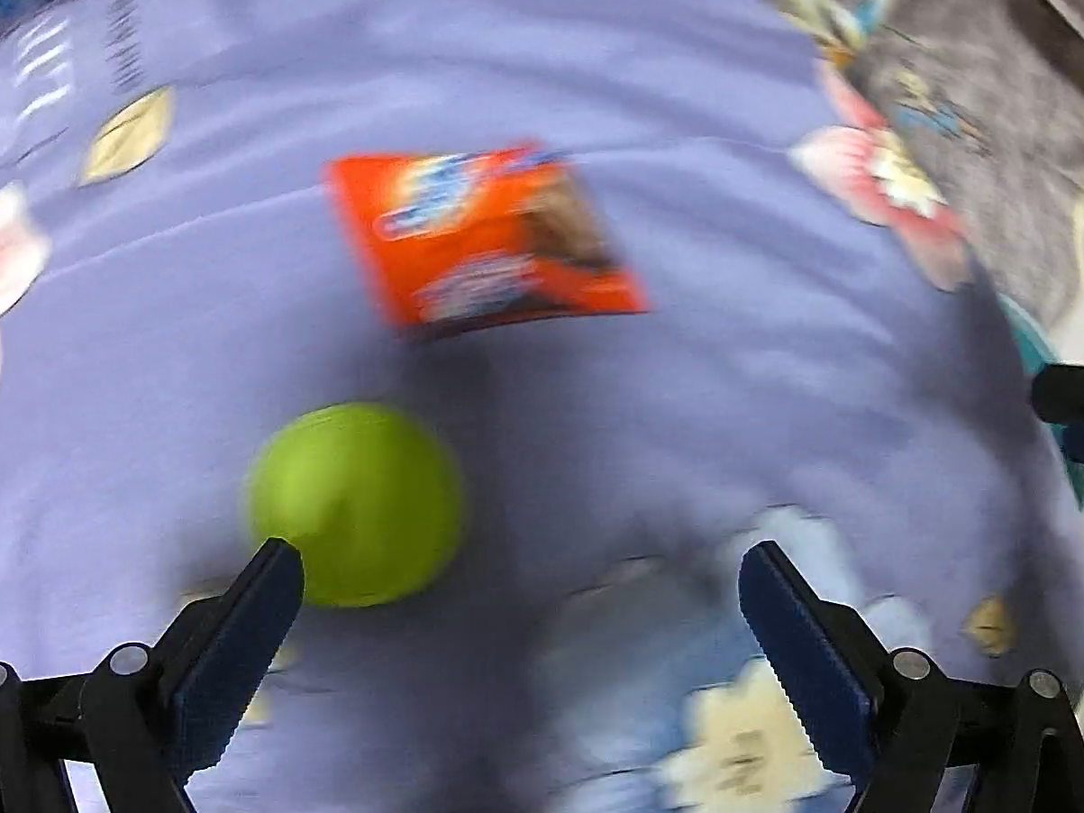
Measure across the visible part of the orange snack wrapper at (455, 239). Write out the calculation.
Real span: about 7.6 cm
Opposite edges: (355, 251), (599, 222)
Span in pixels = sqrt((599 - 355)^2 + (251 - 222)^2) = 246 px
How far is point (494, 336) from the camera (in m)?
0.18
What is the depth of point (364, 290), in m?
0.18
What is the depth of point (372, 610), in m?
0.14
